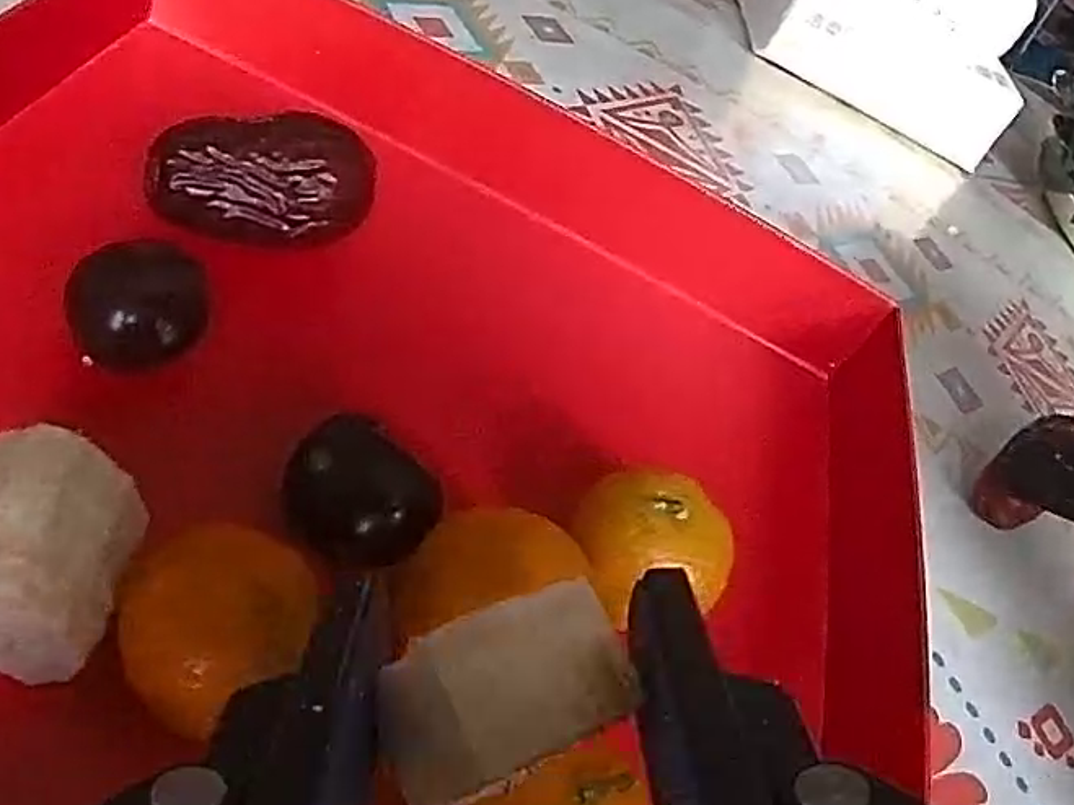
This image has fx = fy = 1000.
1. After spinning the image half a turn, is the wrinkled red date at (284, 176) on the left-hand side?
No.
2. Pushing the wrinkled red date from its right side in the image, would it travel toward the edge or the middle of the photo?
The edge.
